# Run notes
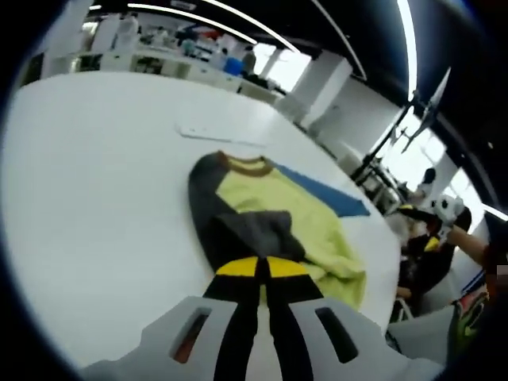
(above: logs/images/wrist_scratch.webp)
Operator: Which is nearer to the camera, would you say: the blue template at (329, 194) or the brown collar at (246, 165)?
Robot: The brown collar.
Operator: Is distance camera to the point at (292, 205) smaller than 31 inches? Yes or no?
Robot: Yes.
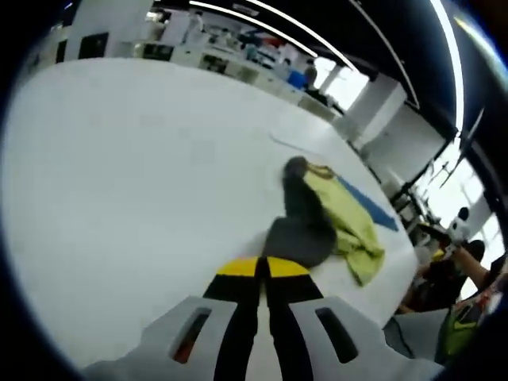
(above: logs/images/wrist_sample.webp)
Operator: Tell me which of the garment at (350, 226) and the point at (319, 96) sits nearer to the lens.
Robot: The garment at (350, 226).
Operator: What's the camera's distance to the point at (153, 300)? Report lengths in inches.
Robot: Roughly 4.7 inches.
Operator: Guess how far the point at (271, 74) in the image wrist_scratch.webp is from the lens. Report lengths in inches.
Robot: Roughly 193.5 inches.
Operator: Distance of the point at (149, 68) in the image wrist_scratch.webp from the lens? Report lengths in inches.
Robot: Roughly 104.7 inches.
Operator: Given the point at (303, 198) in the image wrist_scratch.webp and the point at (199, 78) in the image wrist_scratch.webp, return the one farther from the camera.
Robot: The point at (199, 78) in the image wrist_scratch.webp.
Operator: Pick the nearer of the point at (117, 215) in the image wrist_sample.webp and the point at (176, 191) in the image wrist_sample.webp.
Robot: The point at (117, 215) in the image wrist_sample.webp.
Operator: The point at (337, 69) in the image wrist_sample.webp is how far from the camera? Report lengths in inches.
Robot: Roughly 179.8 inches.
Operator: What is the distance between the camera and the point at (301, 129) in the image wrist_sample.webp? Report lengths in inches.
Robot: Roughly 27.1 inches.
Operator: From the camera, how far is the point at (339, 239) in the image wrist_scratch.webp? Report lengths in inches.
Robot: Roughly 11.3 inches.
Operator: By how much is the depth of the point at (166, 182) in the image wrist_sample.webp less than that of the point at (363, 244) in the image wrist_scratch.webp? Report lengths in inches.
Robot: 5.6 inches.
